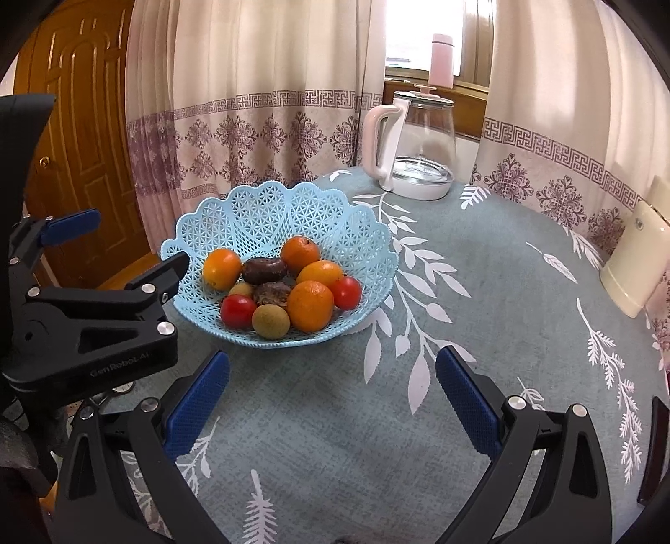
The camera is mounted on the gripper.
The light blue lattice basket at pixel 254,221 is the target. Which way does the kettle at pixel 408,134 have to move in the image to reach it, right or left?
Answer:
Left.
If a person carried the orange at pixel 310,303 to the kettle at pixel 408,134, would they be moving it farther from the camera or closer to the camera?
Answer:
Farther.
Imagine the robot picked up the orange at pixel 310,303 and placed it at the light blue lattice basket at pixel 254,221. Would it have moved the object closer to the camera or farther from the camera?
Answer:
Farther.
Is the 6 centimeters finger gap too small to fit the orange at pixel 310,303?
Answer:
No.
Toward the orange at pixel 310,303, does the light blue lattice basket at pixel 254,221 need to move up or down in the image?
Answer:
Down.
